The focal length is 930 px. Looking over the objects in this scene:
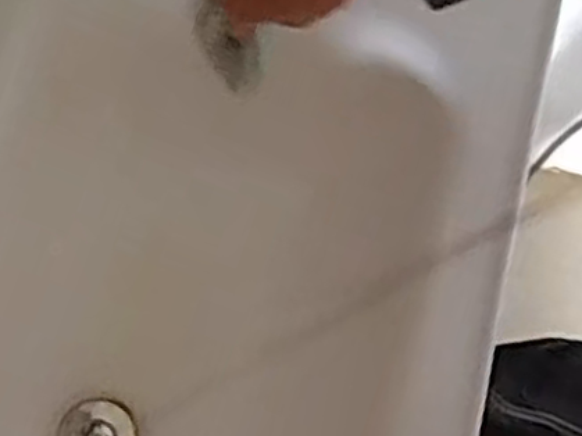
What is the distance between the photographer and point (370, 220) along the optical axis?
0.729 metres

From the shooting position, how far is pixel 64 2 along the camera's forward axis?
675mm

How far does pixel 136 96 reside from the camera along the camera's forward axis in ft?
2.310

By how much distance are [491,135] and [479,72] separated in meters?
0.052

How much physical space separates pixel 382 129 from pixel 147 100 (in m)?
0.181

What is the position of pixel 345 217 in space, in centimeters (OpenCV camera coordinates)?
(4.2, -0.1, 73.0)

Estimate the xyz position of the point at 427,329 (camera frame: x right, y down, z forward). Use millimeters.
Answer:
(104, 86, 726)

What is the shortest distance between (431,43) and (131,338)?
0.317 m

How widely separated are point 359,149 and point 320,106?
4.5cm

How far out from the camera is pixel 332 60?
0.684m

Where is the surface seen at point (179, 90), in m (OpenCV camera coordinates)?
(-0.085, -0.098, 0.707)

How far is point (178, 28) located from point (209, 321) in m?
0.228

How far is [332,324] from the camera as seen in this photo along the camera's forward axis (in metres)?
0.734

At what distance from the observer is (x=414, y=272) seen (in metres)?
0.728

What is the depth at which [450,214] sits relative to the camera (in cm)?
71.9

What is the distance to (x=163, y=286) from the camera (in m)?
0.728

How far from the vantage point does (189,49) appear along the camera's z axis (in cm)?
69.6

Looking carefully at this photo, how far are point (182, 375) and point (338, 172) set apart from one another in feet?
0.651
